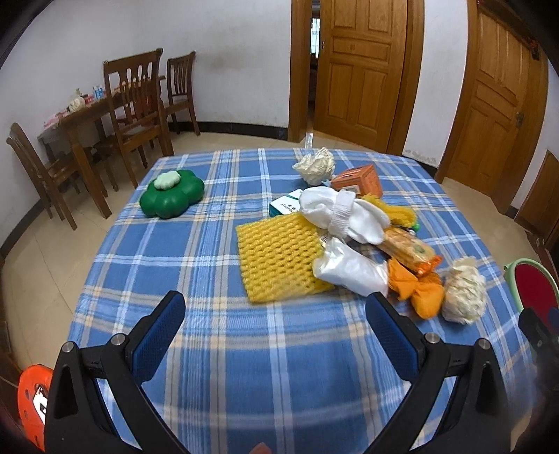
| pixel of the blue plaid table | [217, 349] |
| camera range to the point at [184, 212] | 26.3 centimeters |
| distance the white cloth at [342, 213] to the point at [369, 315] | 10.3 centimeters |
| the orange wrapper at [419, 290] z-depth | 15.9 centimeters |
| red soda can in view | No |
